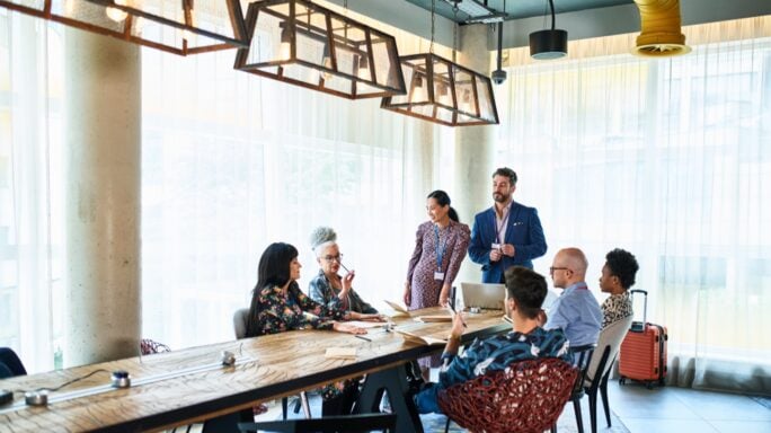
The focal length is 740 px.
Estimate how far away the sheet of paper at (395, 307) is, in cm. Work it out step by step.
Edges: (384, 299), (408, 315)
True size ≈ 17.4 cm
Size in pixels = √((408 - 384)² + (315 - 299)²) = 29 px
Depth = focal length · true size / size in pixels = 740 · 17.4 / 29 = 444.0 cm
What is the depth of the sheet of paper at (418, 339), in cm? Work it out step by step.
Edges: (396, 332), (446, 342)
True size ≈ 24.8 cm
Size in pixels = √((446 - 396)² + (342 - 332)²) = 51 px
Depth = focal length · true size / size in pixels = 740 · 24.8 / 51 = 359.8 cm
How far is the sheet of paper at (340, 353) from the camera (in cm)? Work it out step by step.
Edges: (324, 353), (357, 353)
True size ≈ 13.8 cm
Size in pixels = 357 - 324 = 33 px
Depth = focal length · true size / size in pixels = 740 · 13.8 / 33 = 309.5 cm
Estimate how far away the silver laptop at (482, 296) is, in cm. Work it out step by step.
Edges: (461, 294), (505, 296)
True size ≈ 29.7 cm
Size in pixels = √((505 - 461)² + (296 - 294)²) = 44 px
Depth = focal length · true size / size in pixels = 740 · 29.7 / 44 = 499.5 cm
